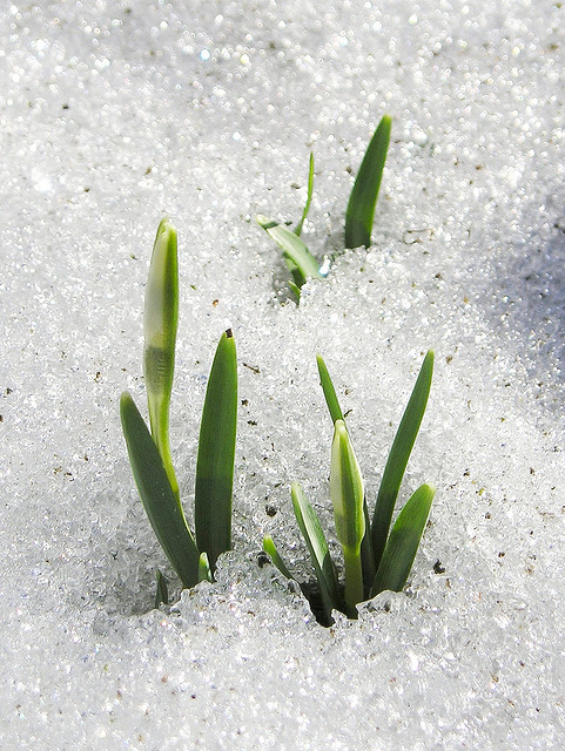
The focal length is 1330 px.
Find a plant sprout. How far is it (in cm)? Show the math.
Pixel: (155, 441)
Edges: (166, 220), (194, 582)
Size in the image = sqrt((194 - 166)**2 + (582 - 220)**2) = 363 px
Real size ~ 8.0 cm
Distance = focal length * real size / size in the image = 1330 * 8.0 / 363 = 29.3 cm
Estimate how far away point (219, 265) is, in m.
0.393
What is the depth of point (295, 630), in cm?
30.8
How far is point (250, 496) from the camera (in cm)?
33.6
